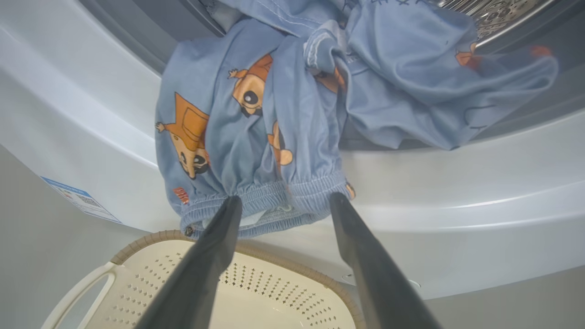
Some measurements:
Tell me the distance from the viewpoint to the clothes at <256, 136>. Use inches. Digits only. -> 4.6
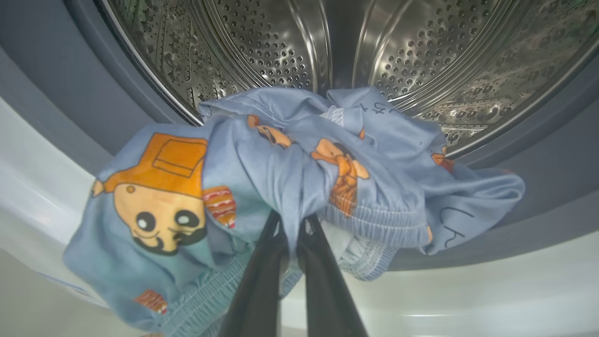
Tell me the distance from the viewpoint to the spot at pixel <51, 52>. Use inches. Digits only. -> 4.6
